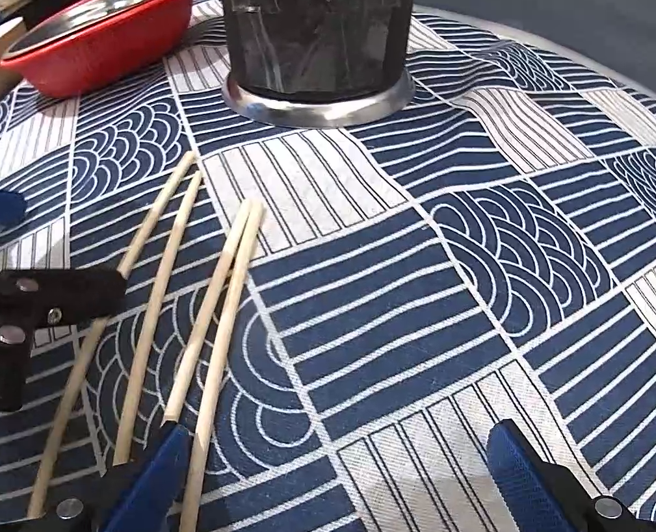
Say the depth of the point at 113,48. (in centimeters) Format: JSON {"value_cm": 21.3}
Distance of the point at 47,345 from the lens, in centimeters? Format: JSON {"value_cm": 13.0}
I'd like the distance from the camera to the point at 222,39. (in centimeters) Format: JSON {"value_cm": 28.5}
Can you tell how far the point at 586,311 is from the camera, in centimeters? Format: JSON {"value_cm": 13.9}
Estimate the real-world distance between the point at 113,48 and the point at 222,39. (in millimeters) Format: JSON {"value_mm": 99}
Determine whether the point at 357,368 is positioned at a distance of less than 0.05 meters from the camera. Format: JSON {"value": false}
